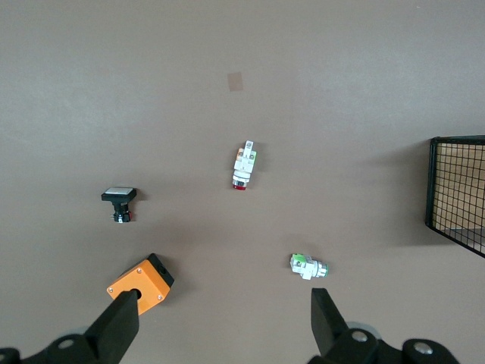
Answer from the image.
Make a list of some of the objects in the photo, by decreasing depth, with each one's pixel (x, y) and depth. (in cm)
- white green connector: [308, 268], 50.4 cm
- black electrical switch: [120, 197], 49.5 cm
- orange block: [152, 283], 48.9 cm
- black wire mesh basket: [455, 202], 48.7 cm

